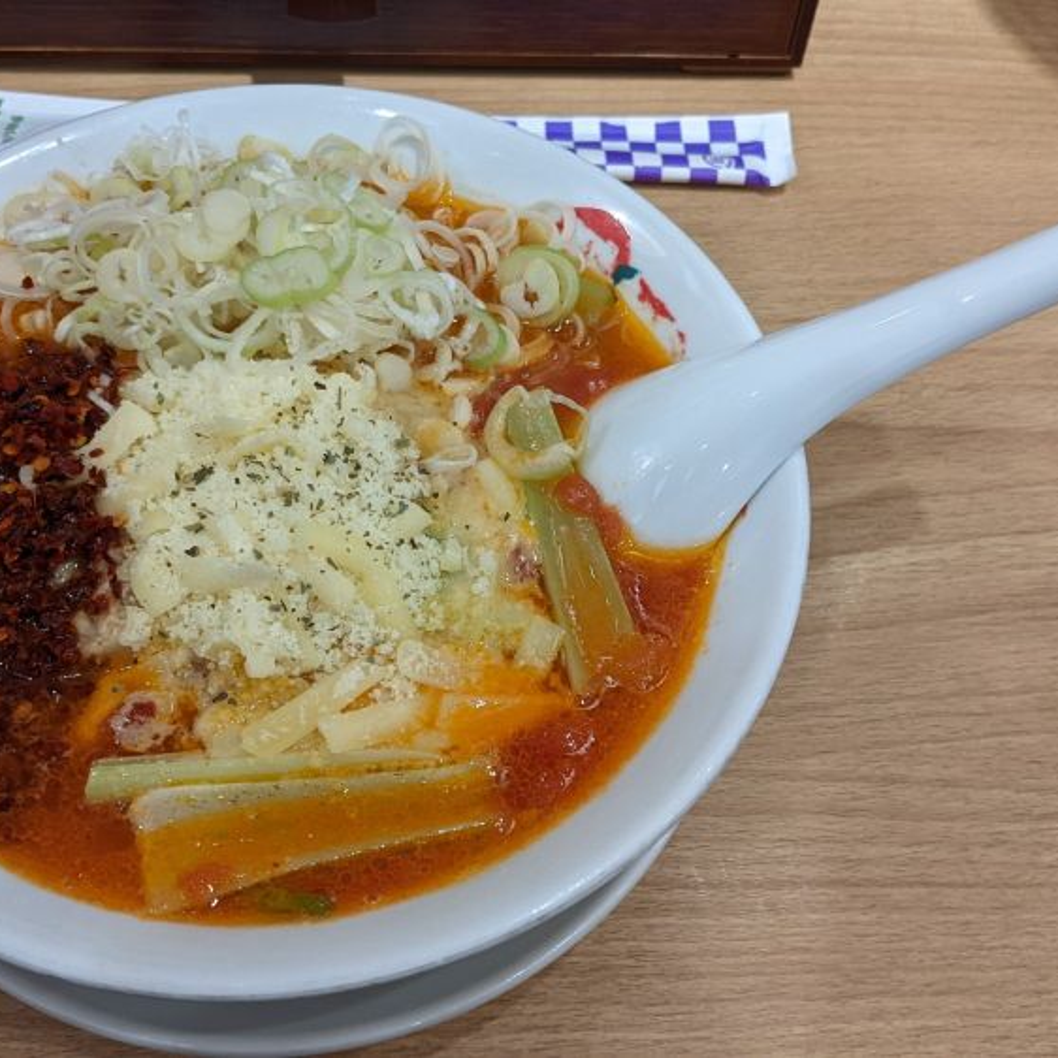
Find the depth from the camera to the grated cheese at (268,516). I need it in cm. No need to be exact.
34 cm from the camera.
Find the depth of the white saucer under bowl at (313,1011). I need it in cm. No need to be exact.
31 cm from the camera.
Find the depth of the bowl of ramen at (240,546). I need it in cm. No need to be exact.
33 cm from the camera.
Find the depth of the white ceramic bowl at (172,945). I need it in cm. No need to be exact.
29 cm from the camera.
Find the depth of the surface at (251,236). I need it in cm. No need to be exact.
37 cm from the camera.
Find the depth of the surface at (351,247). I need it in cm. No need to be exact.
37 cm from the camera.
